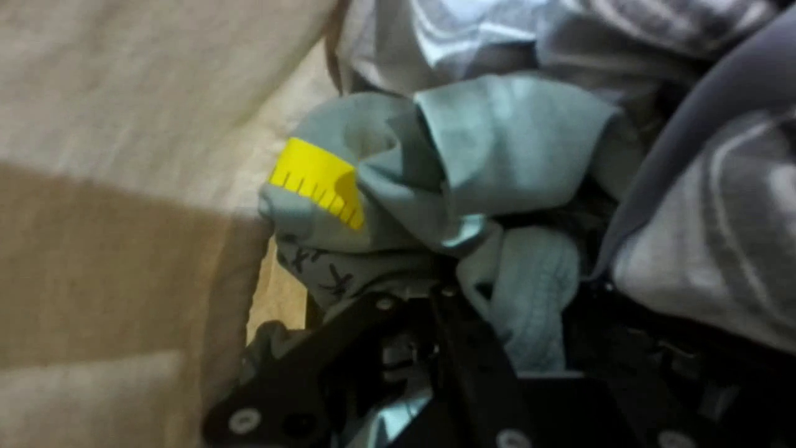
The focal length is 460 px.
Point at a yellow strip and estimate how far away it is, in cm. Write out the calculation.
Position in the image: (316, 180)
Opposite edges: (279, 156), (359, 200)
Size in the image = √((359 - 279)² + (200 - 156)²) = 91 px
Real size ≈ 3.1 cm
Distance = focal length · real size / size in the image = 460 · 3.1 / 91 = 15.7 cm
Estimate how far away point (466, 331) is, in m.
0.101
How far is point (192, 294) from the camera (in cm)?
14.9
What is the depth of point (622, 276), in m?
0.116
